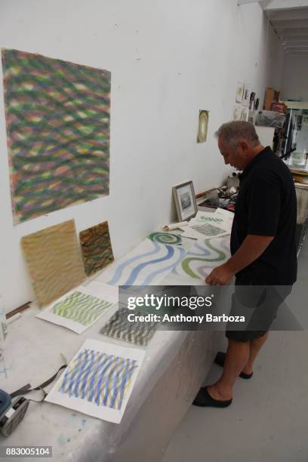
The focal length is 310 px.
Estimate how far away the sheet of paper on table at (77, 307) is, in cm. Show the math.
Edges: (37, 316), (117, 287)
Physical size ≈ 35.4 cm
Apparent size = √((117 - 37)² + (316 - 287)²) = 85 px
Distance from the camera = focal length × physical size / apparent size = 310 × 35.4 / 85 = 129.1 cm
